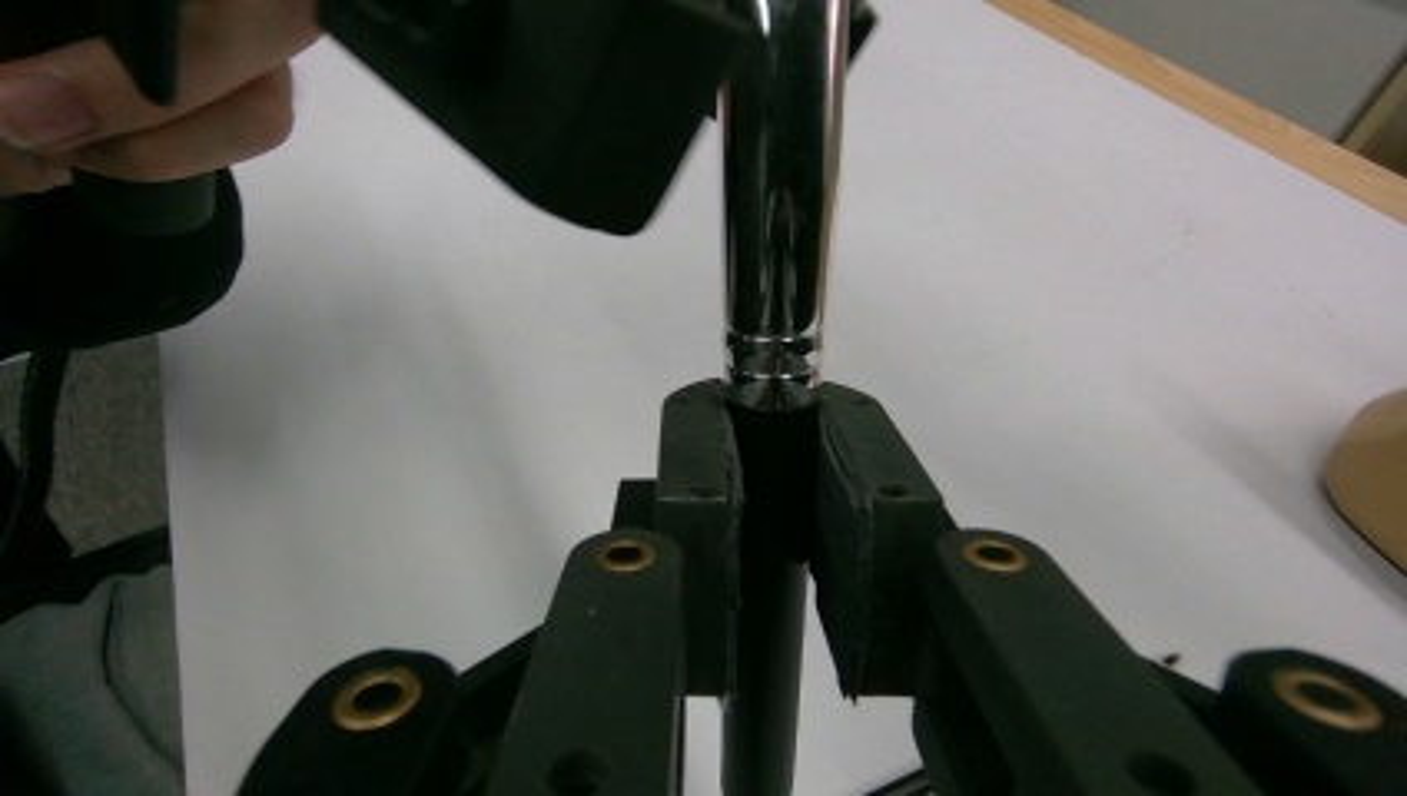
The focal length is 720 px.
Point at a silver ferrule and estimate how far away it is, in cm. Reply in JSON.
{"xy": [784, 97], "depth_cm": 7.8}
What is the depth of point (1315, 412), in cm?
25.1
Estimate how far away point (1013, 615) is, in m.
0.062
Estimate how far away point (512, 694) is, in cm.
6.6
